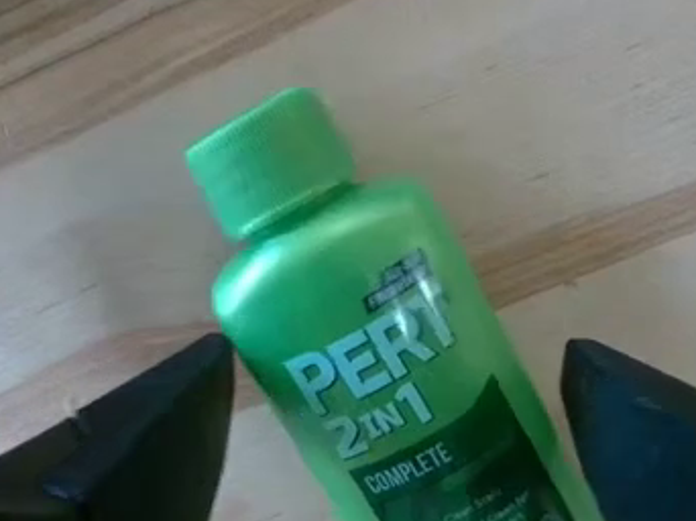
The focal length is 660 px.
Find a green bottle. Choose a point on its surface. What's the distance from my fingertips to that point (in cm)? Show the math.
Where the fingertips would meet: pixel (401, 379), depth ~ 11.0 cm
Green bottle: pixel (357, 316), depth ~ 8.9 cm
Ahead = object depth - fingertip depth = 8.9 - 11.0 = -2.1 cm
Right of the fingertips ~ -0.8 cm
Down from the fingertips ~ -1.2 cm
Total distance = sqrt(ahead**2 + right**2 + down**2) = sqrt((-2.1)**2 + (-0.8)**2 + (-1.2)**2) = 2.5 cm
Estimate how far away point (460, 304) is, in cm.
9.3
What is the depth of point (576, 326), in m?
0.114
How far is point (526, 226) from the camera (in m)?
0.111
